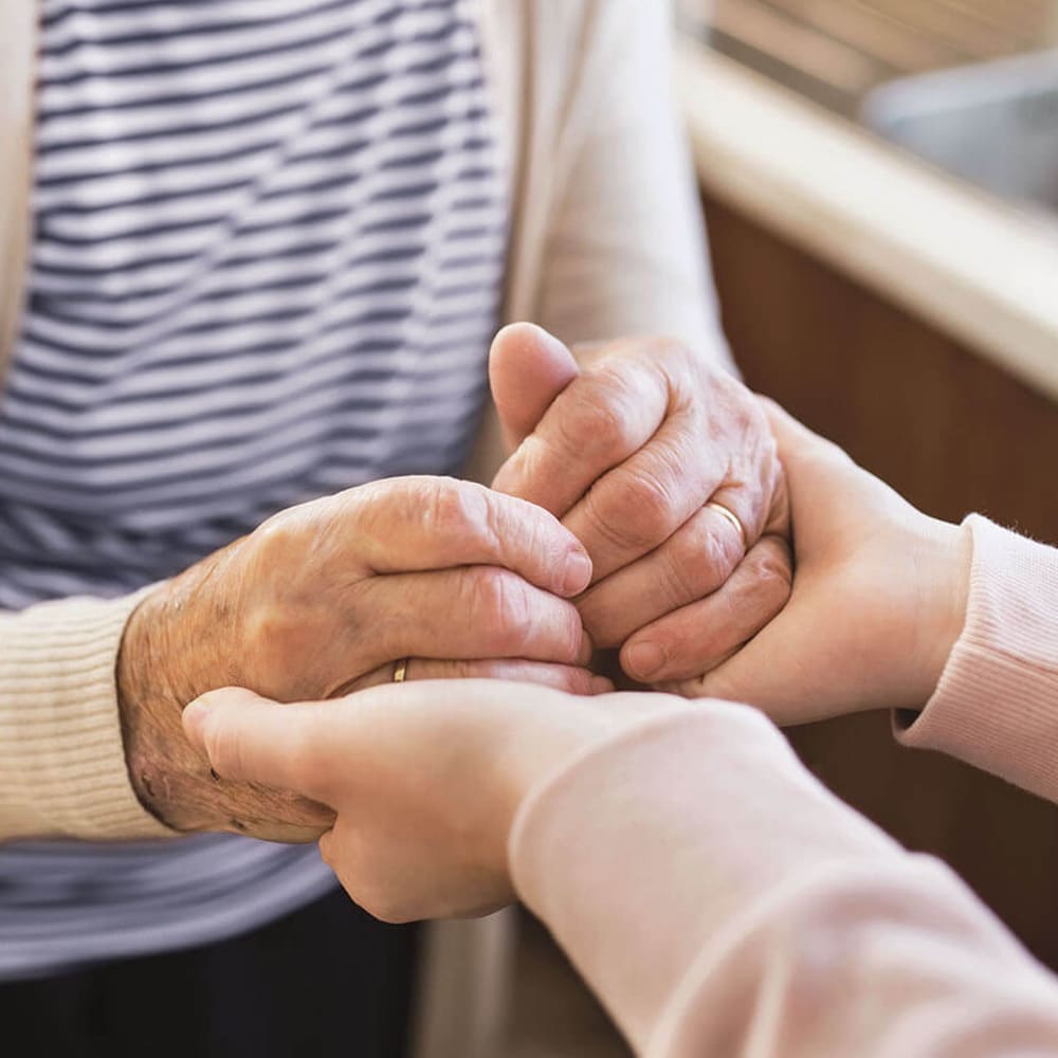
From this photo, how wide is the pink sweater cuff at <674, 847>?
[A] 0.08 meters
[B] 0.04 meters
Answer:
[A] 0.08 meters
